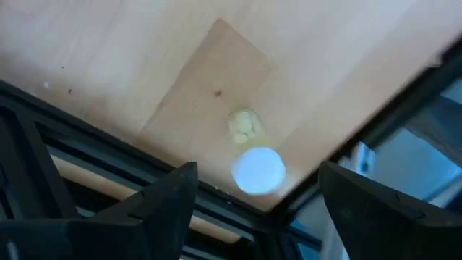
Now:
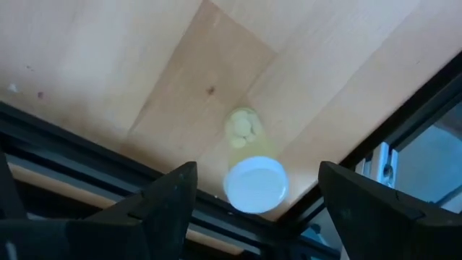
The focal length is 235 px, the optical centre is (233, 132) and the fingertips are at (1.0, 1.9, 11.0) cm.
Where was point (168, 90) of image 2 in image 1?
[181, 92]
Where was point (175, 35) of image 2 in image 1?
[191, 46]
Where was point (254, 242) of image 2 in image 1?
[250, 229]
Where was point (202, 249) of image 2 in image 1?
[205, 237]
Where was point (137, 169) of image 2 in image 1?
[151, 161]
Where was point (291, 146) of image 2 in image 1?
[285, 143]
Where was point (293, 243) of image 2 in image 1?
[282, 231]
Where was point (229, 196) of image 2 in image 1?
[231, 185]
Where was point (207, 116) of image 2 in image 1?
[213, 116]
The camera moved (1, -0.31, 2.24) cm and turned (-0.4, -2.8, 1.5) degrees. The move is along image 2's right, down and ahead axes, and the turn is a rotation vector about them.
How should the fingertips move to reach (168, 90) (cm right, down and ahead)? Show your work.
Match in image 1: (181, 92)
Lens distortion: small
Without the rotation = (181, 92) rotated by (0.4, 2.8, -1.5) degrees = (192, 92)
Parallax in x = 192 − 168 = 24 px
Pixels from centre = 192 − 233 = -41 px
Depth = (focal length × move right − pixels from centre × move ahead) ÷ parallax = (235 × 1 − (-41) × 2.24) ÷ 24 = (235 − (-91.84)) ÷ 24 = 326.84 ÷ 24 = 13.6 cm
Right of the camera = (x − centre x) × depth ÷ focal length = (168 − 233) × 13.6 ÷ 235 = -3.8 cm
Down from the camera = (y − centre y) × depth ÷ focal length = (90 − 132) × 13.6 ÷ 235 = -2.4 cm
Offset = (right, down, depth) − fingertips = (-3.8, -2.4, 13.6) − (1.0, 1.9, 11.0) = (-4.8, -4.3, 2.6) cm
Between the fingers? no
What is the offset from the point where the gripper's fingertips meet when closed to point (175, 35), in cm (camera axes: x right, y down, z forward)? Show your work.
Match in image 1: (191, 46)
Lens distortion: small
Without the rotation = (191, 46) rotated by (0.4, 2.8, -1.5) degrees = (200, 46)
Parallax in x = 200 − 175 = 25 px
Pixels from centre = 200 − 233 = -33 px
Depth = (focal length × move right − pixels from centre × move ahead) ÷ parallax = (235 × 1 − (-33) × 2.24) ÷ 25 = (235 − (-73.92)) ÷ 25 = 308.92 ÷ 25 = 12.4 cm
Right of the camera = (x − centre x) × depth ÷ focal length = (175 − 233) × 12.4 ÷ 235 = -3.1 cm
Down from the camera = (y − centre y) × depth ÷ focal length = (35 − 132) × 12.4 ÷ 235 = -5.1 cm
Offset = (right, down, depth) − fingertips = (-3.1, -5.1, 12.4) − (1.0, 1.9, 11.0) = (-4.1, -7.0, 1.4) cm
Between the fingers? no
